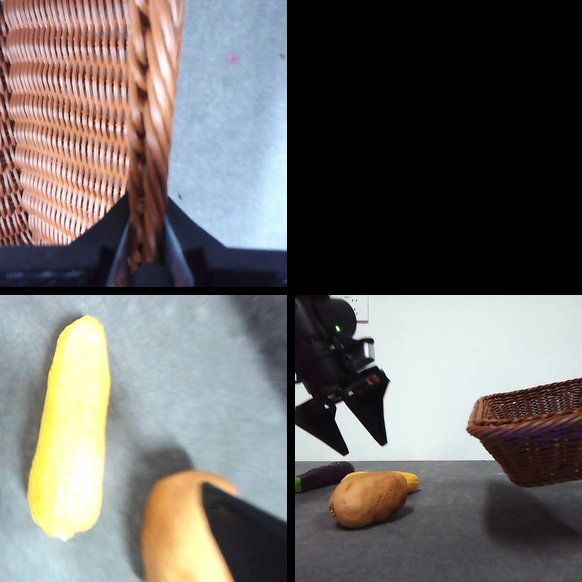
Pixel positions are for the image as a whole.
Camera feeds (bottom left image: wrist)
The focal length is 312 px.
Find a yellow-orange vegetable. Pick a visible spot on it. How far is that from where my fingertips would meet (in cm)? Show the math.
Where the fingertips would meet: at (98, 493), depth ≈ 13.3 cm
Yellow-orange vegetable: at (71, 430), depth ≈ 17.7 cm
Ahead = object depth − fingertip depth = 17.7 − 13.3 = 4.4 cm
Right of the fingertips ≈ -1.6 cm
Down from the fingertips ≈ -2.7 cm
Distance = √(ahead² + right² + down²) = √(4.4² + (-1.6)² + (-2.7)²) = 5.4 cm
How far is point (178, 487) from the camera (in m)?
0.184
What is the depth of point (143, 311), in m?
0.233
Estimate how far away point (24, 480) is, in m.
0.207
